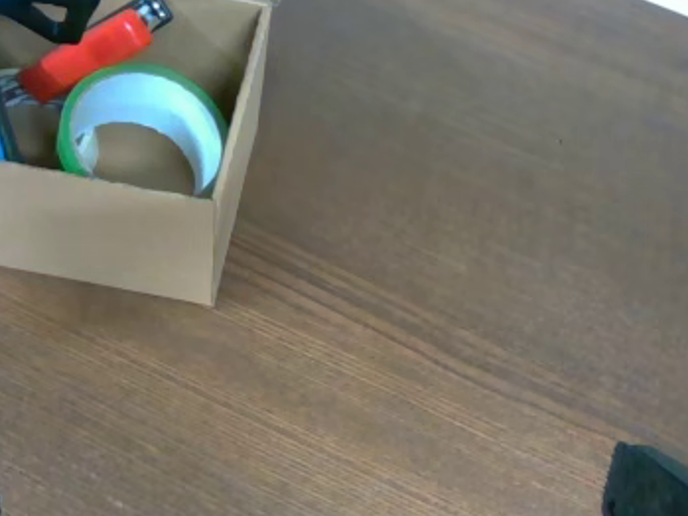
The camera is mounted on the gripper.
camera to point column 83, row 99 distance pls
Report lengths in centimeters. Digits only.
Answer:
32.6
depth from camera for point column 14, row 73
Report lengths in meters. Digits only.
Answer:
0.374
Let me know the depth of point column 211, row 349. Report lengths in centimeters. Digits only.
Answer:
34.3
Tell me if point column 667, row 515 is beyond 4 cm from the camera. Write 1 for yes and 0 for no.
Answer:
1
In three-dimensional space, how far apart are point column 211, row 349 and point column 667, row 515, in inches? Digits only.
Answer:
11.1
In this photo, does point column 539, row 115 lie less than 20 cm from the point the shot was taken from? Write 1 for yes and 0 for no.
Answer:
0
